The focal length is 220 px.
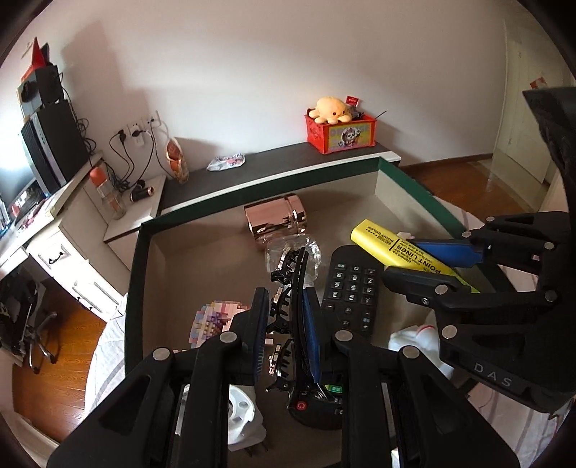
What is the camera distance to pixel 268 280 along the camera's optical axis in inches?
7.70

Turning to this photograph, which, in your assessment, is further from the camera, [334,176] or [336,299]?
[334,176]

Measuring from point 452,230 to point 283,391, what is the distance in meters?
0.191

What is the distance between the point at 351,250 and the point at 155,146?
1098mm

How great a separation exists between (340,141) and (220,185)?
1.990 ft

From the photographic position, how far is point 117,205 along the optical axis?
775 mm

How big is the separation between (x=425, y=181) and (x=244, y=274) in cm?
179.2

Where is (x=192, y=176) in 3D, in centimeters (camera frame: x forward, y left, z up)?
(101.3, 45.0, 30.4)

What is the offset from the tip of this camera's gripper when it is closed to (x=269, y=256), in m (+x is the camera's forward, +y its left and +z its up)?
(0.058, 0.011, 0.019)

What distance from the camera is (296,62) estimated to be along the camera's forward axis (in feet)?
2.751

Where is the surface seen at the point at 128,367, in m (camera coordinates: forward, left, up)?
(0.097, 0.098, -0.083)

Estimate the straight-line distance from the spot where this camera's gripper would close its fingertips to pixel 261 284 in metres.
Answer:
0.065

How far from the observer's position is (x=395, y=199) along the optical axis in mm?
229

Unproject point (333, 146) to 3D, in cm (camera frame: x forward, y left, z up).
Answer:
(99.9, -24.7, 44.1)

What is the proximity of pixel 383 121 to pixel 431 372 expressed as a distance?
1512 millimetres

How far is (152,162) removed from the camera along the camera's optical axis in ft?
3.089

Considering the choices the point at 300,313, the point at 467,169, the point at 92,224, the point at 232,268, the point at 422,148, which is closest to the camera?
the point at 300,313

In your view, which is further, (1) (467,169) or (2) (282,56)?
(1) (467,169)

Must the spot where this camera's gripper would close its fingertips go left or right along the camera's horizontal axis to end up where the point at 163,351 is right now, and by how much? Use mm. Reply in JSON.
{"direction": "left", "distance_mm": 43}

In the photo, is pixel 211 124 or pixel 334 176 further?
pixel 211 124

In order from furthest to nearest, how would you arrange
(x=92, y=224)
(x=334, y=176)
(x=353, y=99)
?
(x=353, y=99)
(x=92, y=224)
(x=334, y=176)

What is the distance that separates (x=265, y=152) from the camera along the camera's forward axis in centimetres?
109.7

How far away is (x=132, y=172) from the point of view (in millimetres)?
924

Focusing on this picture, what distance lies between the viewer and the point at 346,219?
240mm

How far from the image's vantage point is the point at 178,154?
3.001 feet

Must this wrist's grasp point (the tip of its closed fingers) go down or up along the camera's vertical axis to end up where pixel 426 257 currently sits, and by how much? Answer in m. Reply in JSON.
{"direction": "up", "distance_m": 0.022}

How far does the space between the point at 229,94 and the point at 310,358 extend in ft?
3.610
